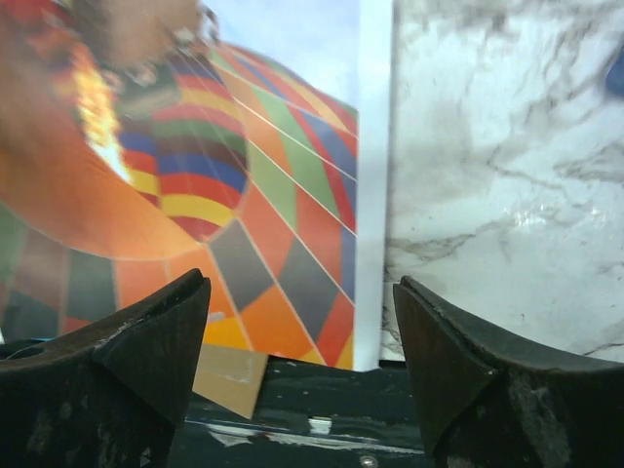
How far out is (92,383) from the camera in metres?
0.073

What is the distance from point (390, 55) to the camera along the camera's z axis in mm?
198

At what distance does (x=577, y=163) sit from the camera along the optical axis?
18.6 centimetres

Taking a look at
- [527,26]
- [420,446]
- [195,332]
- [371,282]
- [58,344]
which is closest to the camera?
[58,344]

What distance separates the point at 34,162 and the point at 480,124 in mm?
284

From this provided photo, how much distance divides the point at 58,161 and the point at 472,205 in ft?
0.873

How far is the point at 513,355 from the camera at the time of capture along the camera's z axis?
72 mm

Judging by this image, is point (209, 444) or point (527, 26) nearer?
point (527, 26)

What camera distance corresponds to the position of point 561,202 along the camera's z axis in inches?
7.59

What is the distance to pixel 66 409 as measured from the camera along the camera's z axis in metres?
0.066

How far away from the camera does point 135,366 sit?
9.0 centimetres

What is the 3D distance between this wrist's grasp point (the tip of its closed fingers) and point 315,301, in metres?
0.103

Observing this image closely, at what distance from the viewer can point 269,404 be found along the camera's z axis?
11.30 inches

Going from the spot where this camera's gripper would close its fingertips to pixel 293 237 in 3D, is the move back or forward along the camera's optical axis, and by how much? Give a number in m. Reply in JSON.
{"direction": "forward", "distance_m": 0.092}

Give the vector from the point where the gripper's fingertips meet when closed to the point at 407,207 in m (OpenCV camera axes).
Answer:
(0.058, -0.036, 0.068)

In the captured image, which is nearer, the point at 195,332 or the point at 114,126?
the point at 195,332

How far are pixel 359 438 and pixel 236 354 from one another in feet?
0.348

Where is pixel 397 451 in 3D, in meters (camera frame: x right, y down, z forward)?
(0.057, 0.150, 0.264)

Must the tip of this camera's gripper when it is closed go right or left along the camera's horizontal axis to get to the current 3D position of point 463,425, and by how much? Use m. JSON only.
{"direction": "right", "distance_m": 0.038}

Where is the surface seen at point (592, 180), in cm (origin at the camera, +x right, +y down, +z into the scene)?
(13.7, -2.8, 18.6)

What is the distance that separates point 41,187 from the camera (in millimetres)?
261

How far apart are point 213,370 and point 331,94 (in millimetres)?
215

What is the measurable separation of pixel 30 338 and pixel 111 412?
0.275 meters

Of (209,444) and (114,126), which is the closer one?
(114,126)

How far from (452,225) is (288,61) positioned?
13.0 centimetres

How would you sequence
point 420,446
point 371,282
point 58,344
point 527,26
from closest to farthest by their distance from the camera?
point 58,344 < point 527,26 < point 371,282 < point 420,446

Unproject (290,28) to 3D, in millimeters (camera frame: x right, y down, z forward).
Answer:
(-14, -114, 208)
